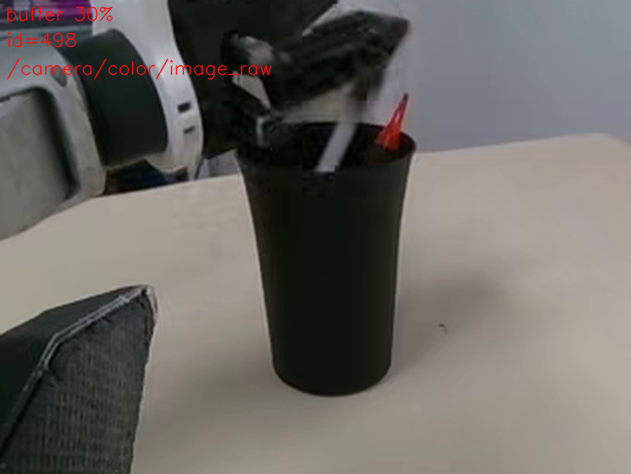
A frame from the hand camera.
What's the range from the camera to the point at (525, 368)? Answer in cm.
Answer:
37.8 cm
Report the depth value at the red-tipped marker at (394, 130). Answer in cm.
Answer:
35.3 cm
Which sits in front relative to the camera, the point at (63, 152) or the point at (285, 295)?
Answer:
the point at (63, 152)
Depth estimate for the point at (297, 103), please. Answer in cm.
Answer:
30.3 cm
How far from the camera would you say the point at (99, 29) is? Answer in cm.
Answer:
28.7 cm
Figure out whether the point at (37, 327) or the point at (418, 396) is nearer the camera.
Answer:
the point at (37, 327)
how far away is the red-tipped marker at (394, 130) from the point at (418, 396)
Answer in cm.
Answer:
12.2 cm
